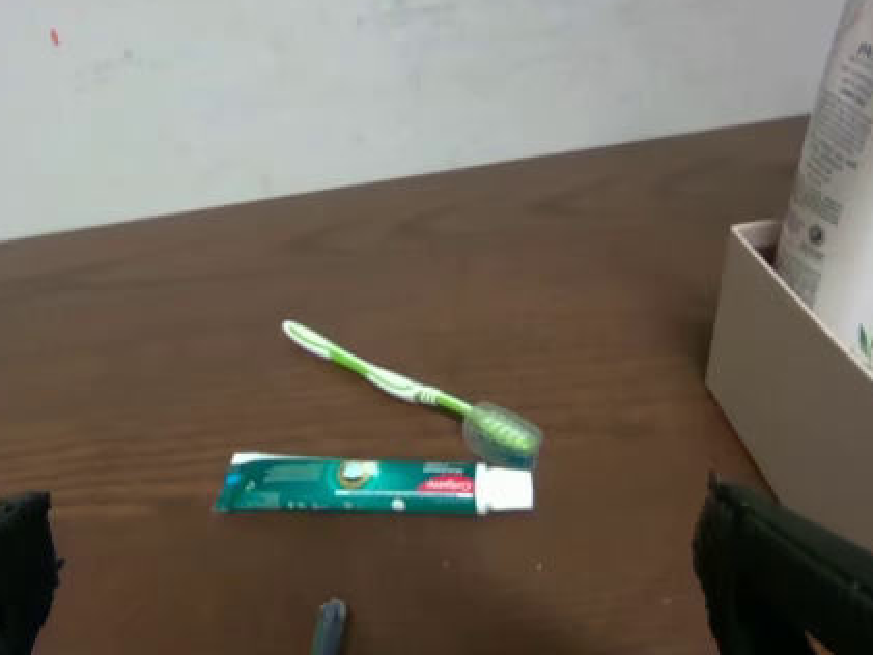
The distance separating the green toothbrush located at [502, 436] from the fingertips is 22.4cm.
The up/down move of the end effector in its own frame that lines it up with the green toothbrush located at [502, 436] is 12.5cm down.
